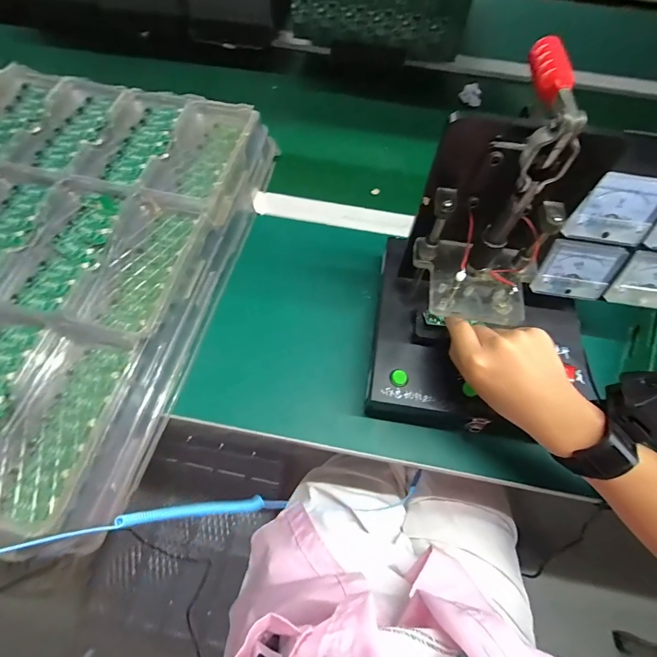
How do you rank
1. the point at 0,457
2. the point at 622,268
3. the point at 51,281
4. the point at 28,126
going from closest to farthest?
the point at 0,457
the point at 622,268
the point at 51,281
the point at 28,126

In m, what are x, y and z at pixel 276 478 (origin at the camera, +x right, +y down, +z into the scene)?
(-0.145, 0.414, 1.009)

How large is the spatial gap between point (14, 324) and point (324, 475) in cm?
42.9

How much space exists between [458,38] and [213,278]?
25.90 inches

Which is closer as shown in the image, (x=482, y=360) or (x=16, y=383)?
(x=482, y=360)

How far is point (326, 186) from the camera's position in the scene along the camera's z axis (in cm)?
62.7

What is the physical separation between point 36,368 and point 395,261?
0.387m

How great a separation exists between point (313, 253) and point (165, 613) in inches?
37.35

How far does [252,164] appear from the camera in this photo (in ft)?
1.655

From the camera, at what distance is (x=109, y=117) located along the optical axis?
504 millimetres

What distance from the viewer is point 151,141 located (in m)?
0.491

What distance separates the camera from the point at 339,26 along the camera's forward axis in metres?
0.668

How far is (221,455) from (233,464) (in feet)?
0.135

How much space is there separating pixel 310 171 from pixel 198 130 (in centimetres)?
19.3

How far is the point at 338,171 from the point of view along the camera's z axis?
606mm

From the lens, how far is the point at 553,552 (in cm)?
93.1

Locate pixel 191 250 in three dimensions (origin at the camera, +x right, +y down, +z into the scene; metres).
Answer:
(-0.151, -0.086, 0.403)

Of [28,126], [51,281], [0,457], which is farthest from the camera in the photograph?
[28,126]

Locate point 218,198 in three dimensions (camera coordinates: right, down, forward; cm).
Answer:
(-13.4, -15.9, 44.6)

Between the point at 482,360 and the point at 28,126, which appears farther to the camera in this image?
the point at 28,126

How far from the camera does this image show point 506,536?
476 millimetres

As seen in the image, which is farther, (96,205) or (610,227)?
(96,205)

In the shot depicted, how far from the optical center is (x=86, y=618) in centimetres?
85.8
